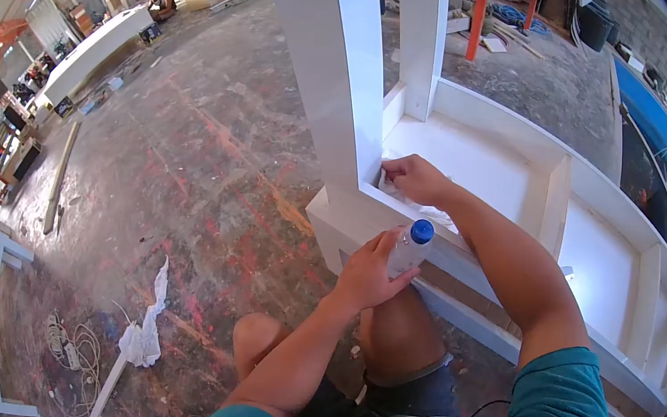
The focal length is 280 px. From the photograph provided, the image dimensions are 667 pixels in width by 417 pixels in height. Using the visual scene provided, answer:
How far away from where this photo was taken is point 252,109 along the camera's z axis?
4.923 feet

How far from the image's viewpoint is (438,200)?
408 millimetres

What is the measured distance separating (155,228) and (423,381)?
1.325m

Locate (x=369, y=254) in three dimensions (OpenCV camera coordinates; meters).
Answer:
(0.056, 0.071, 0.422)

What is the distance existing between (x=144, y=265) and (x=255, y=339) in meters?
1.016

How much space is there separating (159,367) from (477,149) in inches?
53.54

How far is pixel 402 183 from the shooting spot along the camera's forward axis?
1.450ft

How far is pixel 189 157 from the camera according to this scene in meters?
1.382

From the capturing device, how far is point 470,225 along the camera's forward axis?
374 millimetres

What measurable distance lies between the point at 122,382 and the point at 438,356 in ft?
4.202

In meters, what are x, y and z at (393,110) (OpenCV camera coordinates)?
(0.150, -0.240, 0.633)

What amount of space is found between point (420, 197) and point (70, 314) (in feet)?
6.044

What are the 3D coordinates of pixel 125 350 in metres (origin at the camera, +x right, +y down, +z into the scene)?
(-0.906, 0.628, 0.832)

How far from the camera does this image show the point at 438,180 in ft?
1.336

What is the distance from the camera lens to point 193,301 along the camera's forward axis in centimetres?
97.4

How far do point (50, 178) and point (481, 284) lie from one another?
3.350 m

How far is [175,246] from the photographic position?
1.112 m

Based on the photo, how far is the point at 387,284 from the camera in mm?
419
